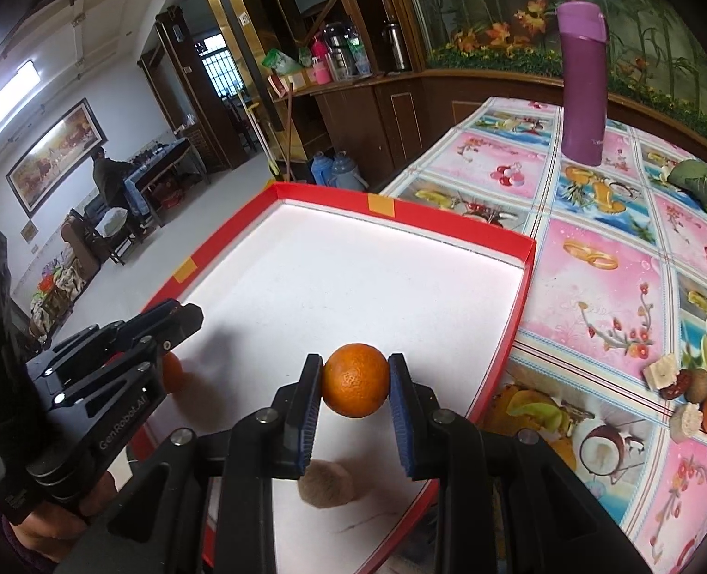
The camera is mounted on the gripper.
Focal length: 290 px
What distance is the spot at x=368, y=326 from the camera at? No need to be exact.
I'd estimate 177 millimeters.
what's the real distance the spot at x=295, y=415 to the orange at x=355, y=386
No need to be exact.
Straight line: 32 millimeters.
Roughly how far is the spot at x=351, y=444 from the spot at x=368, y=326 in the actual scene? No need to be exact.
Around 74 millimeters, point to point.
